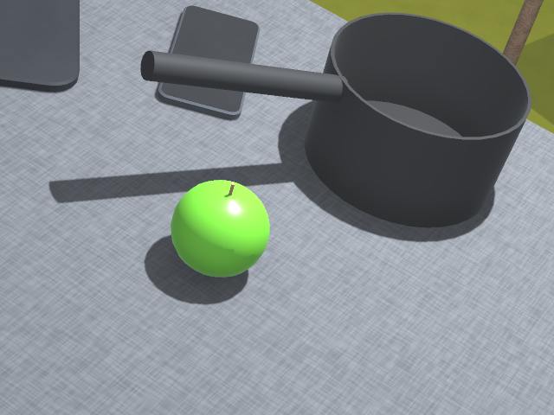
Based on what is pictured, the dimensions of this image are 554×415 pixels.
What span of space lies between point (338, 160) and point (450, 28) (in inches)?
6.70

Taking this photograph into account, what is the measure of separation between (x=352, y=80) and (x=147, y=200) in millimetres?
242

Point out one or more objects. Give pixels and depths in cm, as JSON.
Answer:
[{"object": "phone", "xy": [212, 43], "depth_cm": 125.3}]

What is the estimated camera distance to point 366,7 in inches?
113.78

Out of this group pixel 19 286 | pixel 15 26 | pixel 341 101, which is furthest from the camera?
pixel 15 26

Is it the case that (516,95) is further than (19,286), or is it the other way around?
(516,95)

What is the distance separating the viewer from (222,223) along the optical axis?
39.14 inches

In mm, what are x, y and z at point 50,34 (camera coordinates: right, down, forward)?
(-193, -148, 1202)

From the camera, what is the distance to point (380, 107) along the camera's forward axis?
1.25 m

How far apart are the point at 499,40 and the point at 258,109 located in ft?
5.89

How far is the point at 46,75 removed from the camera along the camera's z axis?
115.7cm

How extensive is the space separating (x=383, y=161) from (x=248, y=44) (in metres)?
0.23

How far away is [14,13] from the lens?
1212mm

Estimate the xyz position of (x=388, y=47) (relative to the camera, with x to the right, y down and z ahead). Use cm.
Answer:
(9.6, -13.8, 121.8)

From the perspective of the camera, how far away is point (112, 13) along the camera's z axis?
49.84 inches

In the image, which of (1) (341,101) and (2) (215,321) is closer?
(2) (215,321)

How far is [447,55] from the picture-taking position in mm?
1220

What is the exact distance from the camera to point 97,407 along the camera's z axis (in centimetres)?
91.8
